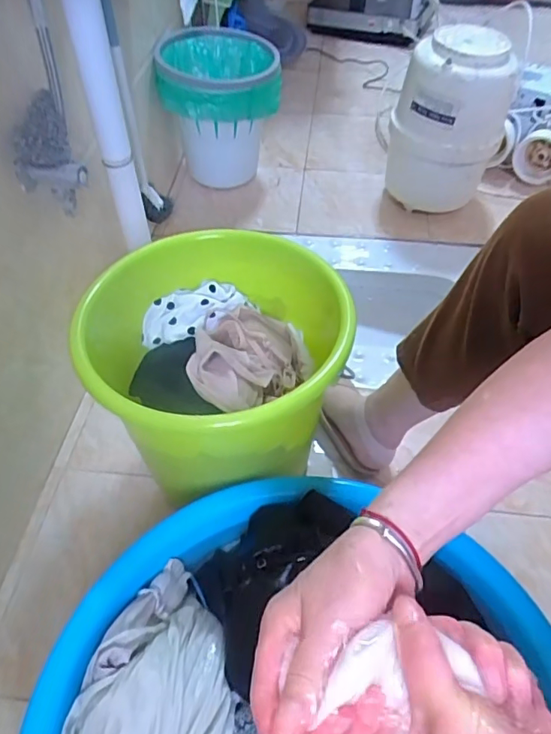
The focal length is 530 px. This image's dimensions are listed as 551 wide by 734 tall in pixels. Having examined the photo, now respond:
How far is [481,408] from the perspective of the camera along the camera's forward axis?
35.4 cm

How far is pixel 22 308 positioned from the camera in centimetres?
70.8

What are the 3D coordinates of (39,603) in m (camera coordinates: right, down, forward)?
(-0.302, 0.303, 0.679)

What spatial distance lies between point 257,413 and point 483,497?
24.3 cm

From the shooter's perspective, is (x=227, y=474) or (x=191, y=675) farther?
(x=227, y=474)

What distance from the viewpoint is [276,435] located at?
577mm

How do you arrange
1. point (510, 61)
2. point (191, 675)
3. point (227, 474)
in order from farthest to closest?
point (510, 61) → point (227, 474) → point (191, 675)

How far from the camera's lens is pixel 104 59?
755 mm

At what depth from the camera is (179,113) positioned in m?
1.087

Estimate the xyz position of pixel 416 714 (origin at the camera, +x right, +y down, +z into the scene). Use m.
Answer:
(0.072, 0.177, 0.270)

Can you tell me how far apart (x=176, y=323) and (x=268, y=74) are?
0.677 meters

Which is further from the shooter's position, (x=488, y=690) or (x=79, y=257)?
(x=79, y=257)

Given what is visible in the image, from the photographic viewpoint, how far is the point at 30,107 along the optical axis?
0.656m

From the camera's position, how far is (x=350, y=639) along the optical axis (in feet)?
0.923

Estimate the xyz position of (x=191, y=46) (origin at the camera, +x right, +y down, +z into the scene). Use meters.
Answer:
(-0.186, -0.711, 1.178)

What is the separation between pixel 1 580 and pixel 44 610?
8.7 cm

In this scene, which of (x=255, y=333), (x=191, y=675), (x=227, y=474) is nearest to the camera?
(x=191, y=675)

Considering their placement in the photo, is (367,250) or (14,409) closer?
(14,409)

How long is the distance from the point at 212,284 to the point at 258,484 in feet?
0.923

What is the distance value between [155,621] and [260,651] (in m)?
0.281

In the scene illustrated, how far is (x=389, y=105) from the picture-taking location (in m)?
1.561

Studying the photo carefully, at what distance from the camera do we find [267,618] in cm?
31.0

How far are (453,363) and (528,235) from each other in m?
0.172
